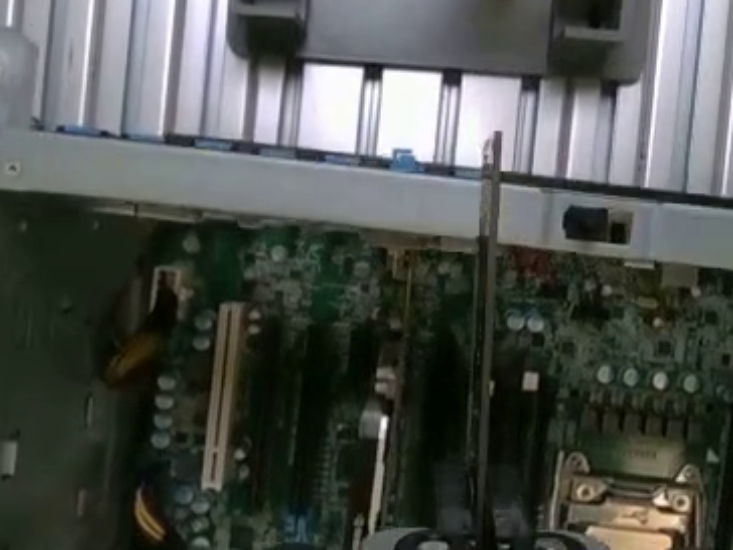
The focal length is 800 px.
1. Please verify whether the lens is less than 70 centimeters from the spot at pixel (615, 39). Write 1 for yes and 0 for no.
1
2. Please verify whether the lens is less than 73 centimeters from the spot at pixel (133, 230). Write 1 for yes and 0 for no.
1
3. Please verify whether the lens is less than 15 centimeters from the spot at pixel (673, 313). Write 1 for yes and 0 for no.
0
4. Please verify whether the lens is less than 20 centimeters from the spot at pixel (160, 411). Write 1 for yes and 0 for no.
0
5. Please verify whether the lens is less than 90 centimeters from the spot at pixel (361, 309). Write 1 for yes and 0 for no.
1
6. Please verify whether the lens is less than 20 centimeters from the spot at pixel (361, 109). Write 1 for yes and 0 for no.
0
